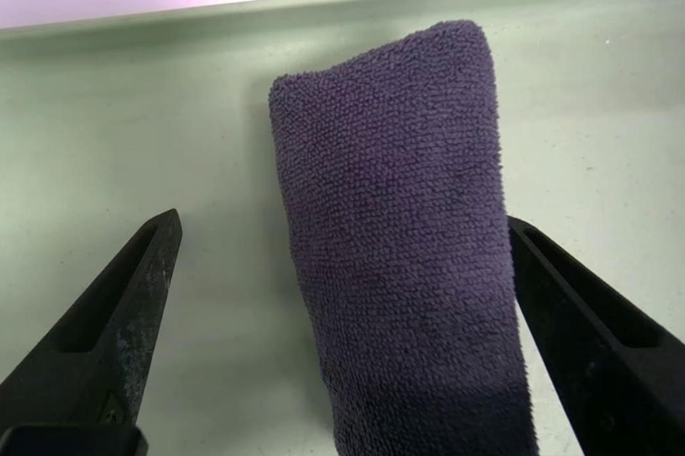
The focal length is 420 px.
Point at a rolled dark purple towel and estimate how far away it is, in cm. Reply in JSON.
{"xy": [394, 247], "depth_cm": 9.1}
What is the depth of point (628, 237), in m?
0.14
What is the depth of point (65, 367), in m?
0.07
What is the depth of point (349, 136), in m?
0.10
